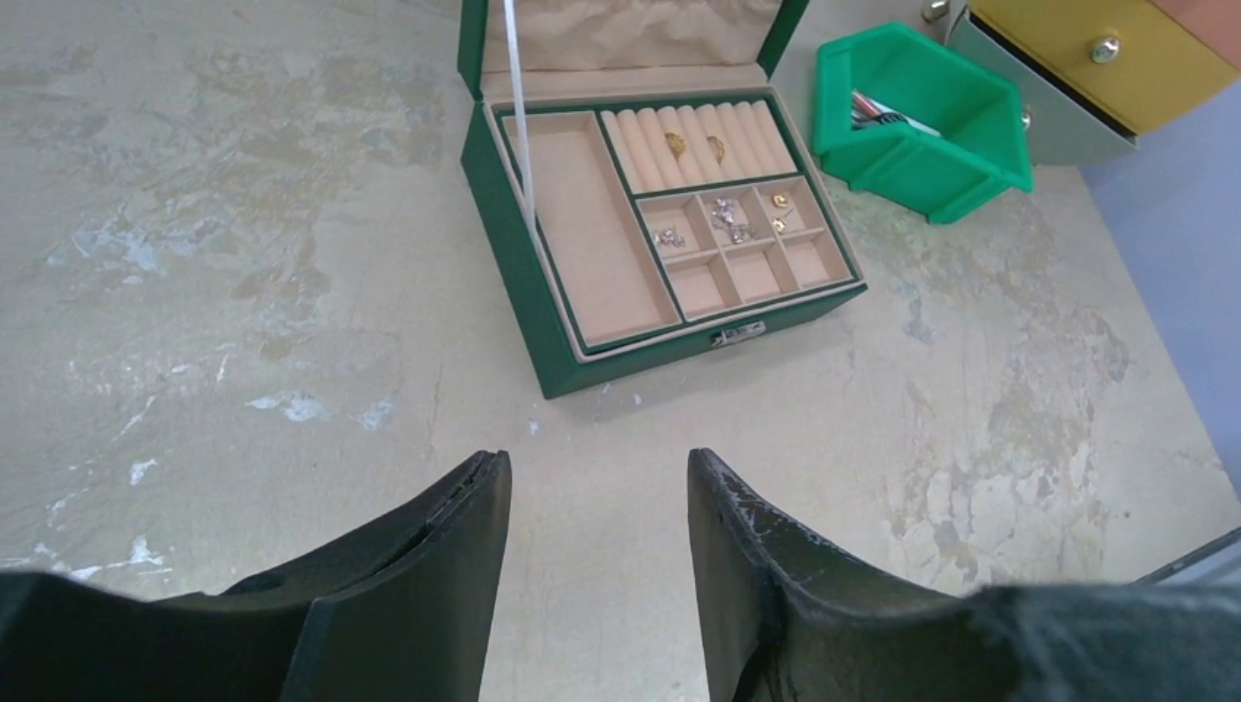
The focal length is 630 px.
[request] how long is the green plastic bin
Report lengths in centimetres. Answer in JSON.
[reply] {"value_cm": 20.1}
[request] the green plastic bin how wide
Report lengths in centimetres. Answer in JSON.
[reply] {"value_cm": 13.5}
[request] which one is more distant the green plastic bin or the green jewelry box
Answer in JSON.
[reply] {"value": "green plastic bin"}
[request] Let me know the depth of the lid at pixel (x=580, y=35). Report lengths in centimetres. Answer in JSON.
[reply] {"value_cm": 37.3}
